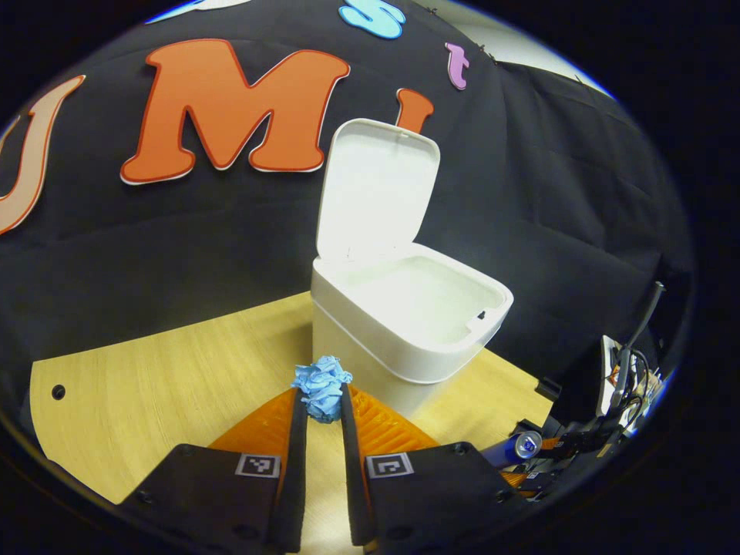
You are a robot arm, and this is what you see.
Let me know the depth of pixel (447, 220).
82.4 cm

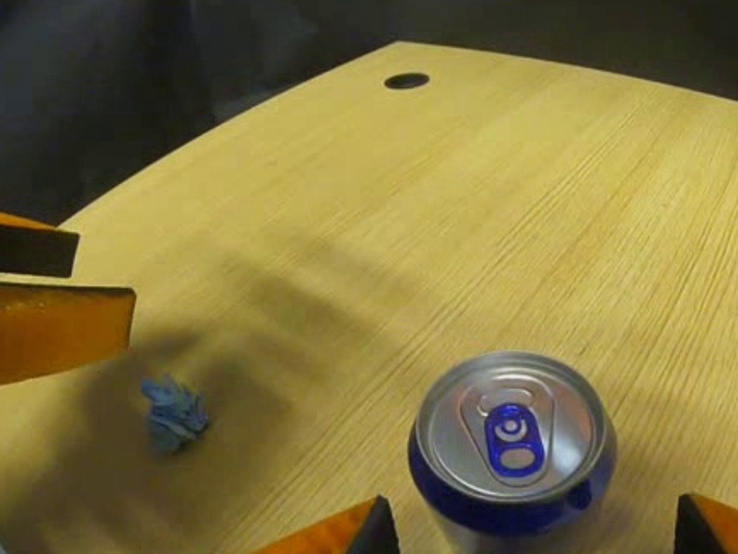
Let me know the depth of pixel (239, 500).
23.9 cm

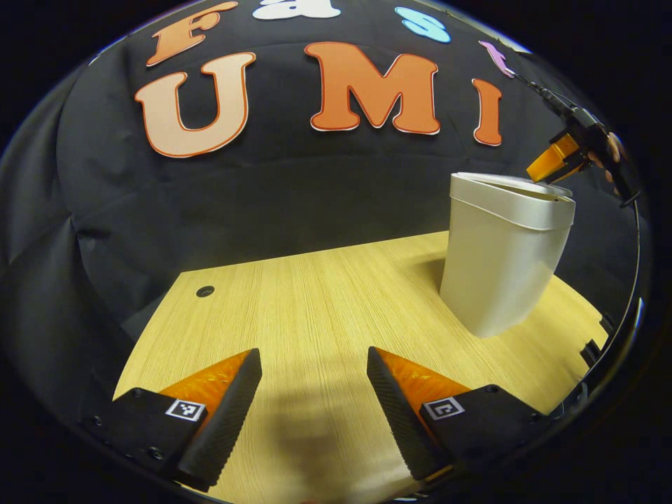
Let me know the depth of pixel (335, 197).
56.1 cm

